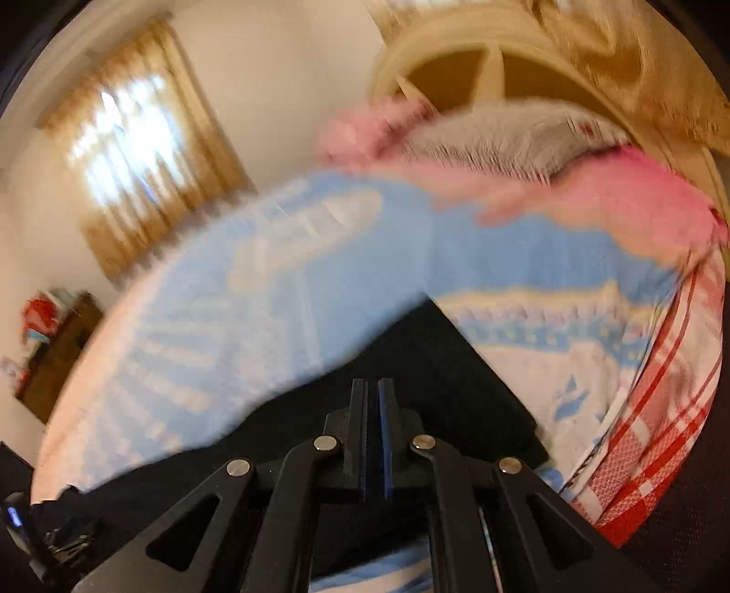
What's farther from the viewpoint: the spot at pixel x=187, y=210 or the spot at pixel x=553, y=472?
The spot at pixel x=187, y=210.

Which has more distance from the camera: the spot at pixel x=408, y=326 or the spot at pixel x=315, y=259?
The spot at pixel x=315, y=259.

Guess how far the spot at pixel x=225, y=314 is from the lens. Measure in centimetres.
40.2 centimetres.

